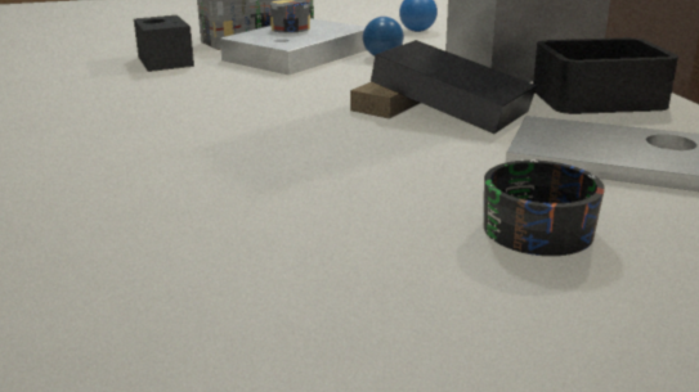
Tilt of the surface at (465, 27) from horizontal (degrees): 90
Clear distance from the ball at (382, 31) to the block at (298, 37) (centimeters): 1
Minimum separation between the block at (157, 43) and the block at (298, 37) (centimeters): 3
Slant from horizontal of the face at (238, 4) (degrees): 90
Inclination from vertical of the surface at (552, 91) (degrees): 0
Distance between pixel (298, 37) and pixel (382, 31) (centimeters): 8
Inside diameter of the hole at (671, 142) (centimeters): 3
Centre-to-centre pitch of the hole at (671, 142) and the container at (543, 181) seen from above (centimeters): 14
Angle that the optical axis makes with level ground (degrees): 25
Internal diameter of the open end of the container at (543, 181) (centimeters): 5
